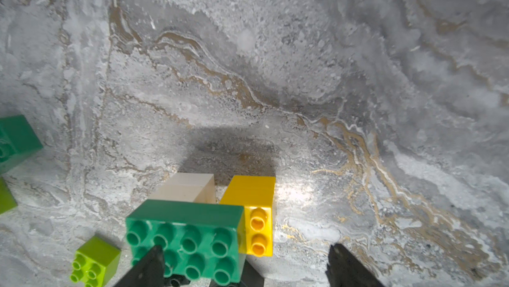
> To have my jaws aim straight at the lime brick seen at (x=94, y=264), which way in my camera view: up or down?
down
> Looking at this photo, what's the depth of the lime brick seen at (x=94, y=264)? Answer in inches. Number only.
7.3
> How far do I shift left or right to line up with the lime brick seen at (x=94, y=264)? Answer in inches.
5.5 to the left
